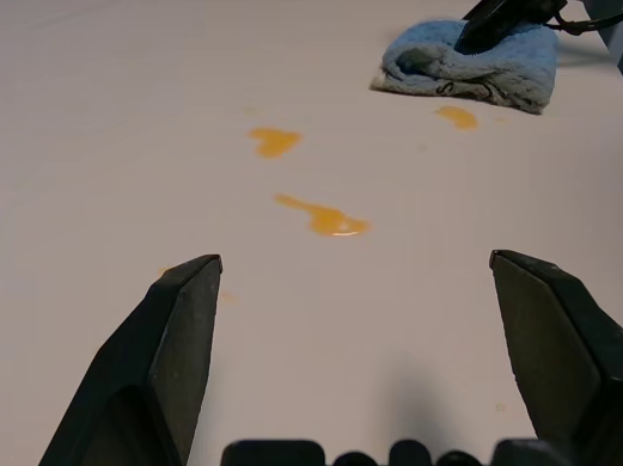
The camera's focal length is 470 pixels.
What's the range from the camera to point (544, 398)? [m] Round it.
0.09 m
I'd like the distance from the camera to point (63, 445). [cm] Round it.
6 cm
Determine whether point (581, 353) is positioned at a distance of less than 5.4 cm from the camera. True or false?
false
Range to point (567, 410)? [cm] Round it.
9 cm
